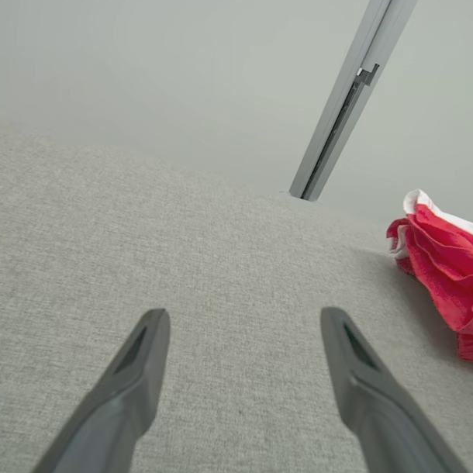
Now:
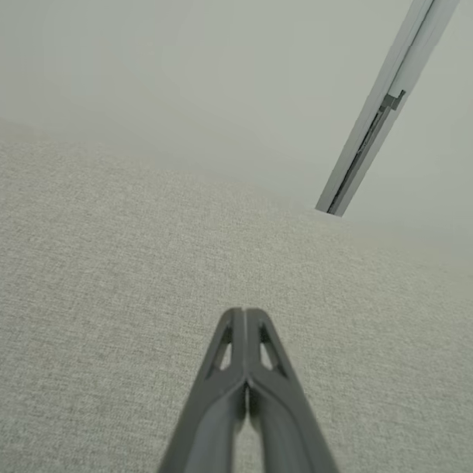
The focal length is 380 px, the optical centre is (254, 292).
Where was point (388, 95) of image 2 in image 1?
[361, 71]
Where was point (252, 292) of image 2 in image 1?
[185, 289]
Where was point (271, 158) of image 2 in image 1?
[240, 139]
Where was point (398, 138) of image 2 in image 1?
[372, 116]
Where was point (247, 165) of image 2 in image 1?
[215, 147]
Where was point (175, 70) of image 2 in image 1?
[132, 45]
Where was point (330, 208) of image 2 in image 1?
[305, 192]
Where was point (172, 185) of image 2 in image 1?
[111, 169]
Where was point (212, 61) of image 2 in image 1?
[171, 34]
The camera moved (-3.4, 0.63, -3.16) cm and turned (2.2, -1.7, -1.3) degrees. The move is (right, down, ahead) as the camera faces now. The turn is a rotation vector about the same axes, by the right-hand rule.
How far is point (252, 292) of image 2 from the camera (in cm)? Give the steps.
Match in image 1: (185, 289)
Lens distortion: small
Without the rotation = (185, 289) rotated by (-2.2, 1.7, 1.3) degrees = (196, 302)
Parallax in x = 196 − 252 = -56 px
Pixels from centre = 196 − 254 = -58 px
Depth = (focal length × move right − pixels from centre × move ahead) ÷ parallax = (380 × (-3.4) − (-58) × (-3.16)) ÷ (-56) = (-1292 − 183.28) ÷ (-56) = -1475.28 ÷ (-56) = 26.3 cm
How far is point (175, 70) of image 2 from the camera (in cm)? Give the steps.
Match in image 1: (132, 45)
Lens distortion: too large to triangulate
Depth by eye ≈ 66.4 cm
